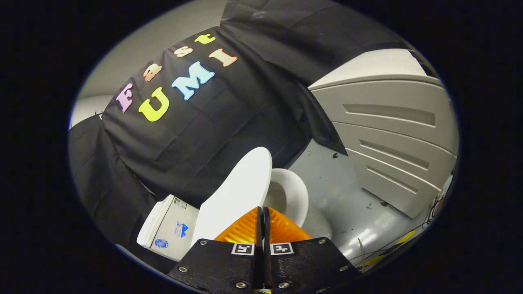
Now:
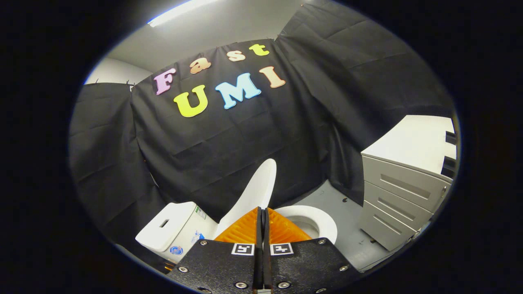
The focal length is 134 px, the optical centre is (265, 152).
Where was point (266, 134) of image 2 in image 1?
[231, 111]
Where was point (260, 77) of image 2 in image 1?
[211, 61]
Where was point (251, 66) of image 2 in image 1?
[199, 55]
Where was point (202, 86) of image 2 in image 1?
[159, 89]
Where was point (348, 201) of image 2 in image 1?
[339, 155]
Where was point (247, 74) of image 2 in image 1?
[197, 62]
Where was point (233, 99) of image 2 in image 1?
[190, 89]
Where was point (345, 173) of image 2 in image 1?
[326, 126]
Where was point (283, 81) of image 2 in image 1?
[235, 58]
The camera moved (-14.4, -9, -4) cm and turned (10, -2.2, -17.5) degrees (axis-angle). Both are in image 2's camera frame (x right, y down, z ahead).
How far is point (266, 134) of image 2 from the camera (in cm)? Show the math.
Same point in image 1: (231, 111)
Lens distortion: too large to triangulate
Estimated depth ≈ 116.4 cm
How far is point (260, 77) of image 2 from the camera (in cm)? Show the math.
Same point in image 1: (211, 61)
Lens distortion: too large to triangulate
Estimated depth ≈ 114.5 cm
